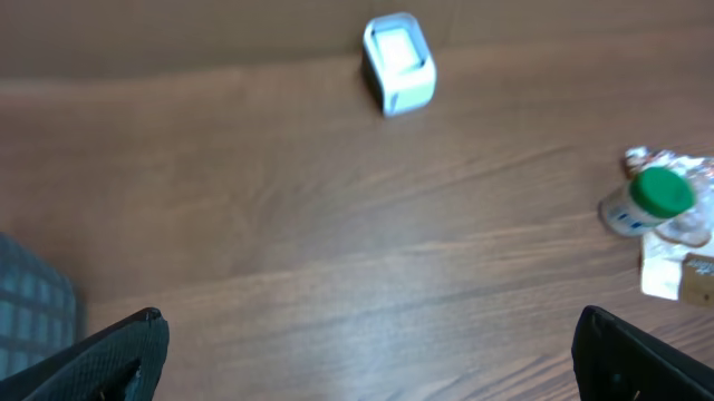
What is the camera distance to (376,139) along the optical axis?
0.565 metres

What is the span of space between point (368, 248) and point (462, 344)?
0.163m

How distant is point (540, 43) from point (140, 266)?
2.551 feet

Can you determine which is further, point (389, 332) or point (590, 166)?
point (590, 166)

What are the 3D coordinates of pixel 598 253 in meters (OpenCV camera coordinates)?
(0.332, 0.072, 0.496)

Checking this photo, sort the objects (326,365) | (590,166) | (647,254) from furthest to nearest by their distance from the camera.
(590,166), (647,254), (326,365)

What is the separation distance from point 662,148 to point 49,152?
0.952 m

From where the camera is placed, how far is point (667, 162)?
0.545 m

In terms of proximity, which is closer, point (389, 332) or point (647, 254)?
point (389, 332)

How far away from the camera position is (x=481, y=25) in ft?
2.135

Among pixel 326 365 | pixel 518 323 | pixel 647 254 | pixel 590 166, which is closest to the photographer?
pixel 326 365

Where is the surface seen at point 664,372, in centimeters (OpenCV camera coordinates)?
(5.6, 3.1, 6.5)

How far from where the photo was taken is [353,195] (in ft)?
1.694

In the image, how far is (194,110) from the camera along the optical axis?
572mm

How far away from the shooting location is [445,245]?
0.488 meters

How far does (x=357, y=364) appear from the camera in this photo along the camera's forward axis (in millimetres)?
414

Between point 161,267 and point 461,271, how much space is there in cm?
38.3

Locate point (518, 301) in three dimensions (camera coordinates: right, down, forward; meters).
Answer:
(0.203, 0.127, 0.459)

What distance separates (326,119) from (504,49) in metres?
0.379

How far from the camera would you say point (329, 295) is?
0.449 m

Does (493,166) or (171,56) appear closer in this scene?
(493,166)

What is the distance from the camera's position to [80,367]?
67mm

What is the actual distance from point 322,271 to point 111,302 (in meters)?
0.255
